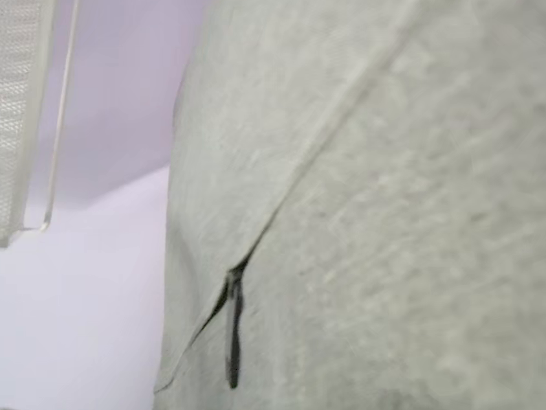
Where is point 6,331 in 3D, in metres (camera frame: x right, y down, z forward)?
(-0.243, 0.114, 0.487)

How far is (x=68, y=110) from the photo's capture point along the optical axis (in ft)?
1.583

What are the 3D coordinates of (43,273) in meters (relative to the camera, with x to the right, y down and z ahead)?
(-0.213, 0.063, 0.489)

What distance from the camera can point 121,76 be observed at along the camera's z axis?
0.493 metres

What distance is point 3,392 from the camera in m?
0.490

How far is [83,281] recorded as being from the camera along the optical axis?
49.8 cm

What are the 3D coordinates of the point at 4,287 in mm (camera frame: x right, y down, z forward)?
(-242, 75, 484)

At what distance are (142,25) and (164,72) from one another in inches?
1.77

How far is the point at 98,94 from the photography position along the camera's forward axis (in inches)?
19.21

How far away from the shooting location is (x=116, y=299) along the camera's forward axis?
50.6 cm

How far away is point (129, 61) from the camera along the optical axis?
19.48 inches

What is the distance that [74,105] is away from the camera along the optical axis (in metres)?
0.482

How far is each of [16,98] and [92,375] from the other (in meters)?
0.273

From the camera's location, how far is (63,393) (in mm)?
503
